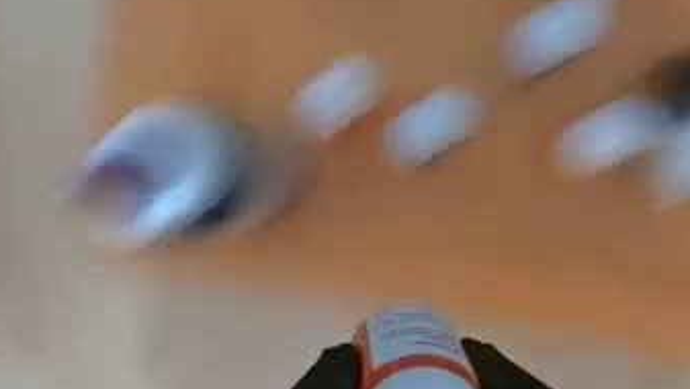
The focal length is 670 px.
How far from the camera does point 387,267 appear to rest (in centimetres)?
24.1

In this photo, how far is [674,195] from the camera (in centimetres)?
22.6

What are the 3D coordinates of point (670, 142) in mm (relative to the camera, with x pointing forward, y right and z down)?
(219, 106, -17)

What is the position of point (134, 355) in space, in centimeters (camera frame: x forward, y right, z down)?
(25.8, -8.4, 6.4)

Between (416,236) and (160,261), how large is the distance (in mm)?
99

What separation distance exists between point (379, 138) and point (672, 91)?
0.321 feet

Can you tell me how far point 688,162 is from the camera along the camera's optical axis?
0.713 feet

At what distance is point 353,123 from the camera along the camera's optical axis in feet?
0.791

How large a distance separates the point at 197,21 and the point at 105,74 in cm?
4.2

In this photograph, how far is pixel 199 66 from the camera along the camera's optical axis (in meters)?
0.249

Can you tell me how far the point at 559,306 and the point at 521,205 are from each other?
0.125 ft

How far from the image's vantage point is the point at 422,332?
96 mm

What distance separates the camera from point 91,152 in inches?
10.11

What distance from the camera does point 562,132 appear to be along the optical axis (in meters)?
0.231

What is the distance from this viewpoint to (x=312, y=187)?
244 mm

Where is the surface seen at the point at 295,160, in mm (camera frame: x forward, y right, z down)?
(245, -18, -12)

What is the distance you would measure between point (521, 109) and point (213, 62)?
112 mm

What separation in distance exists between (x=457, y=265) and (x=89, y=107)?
152mm
